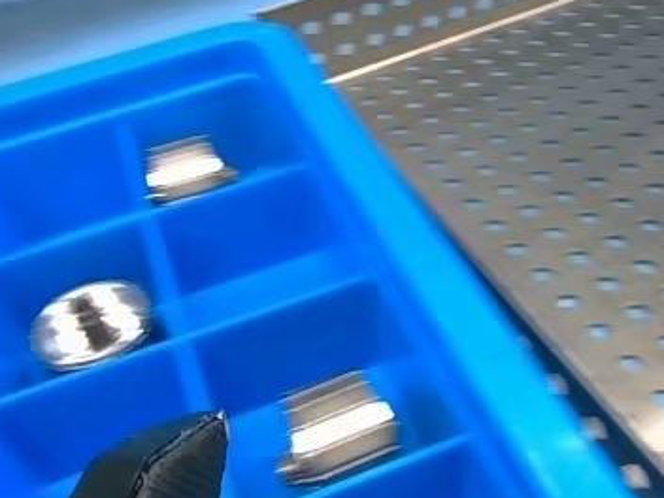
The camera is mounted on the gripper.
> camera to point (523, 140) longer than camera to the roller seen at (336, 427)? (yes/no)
Yes
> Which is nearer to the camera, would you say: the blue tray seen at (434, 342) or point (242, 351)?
The blue tray seen at (434, 342) is in front.
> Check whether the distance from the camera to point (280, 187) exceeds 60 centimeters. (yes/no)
No
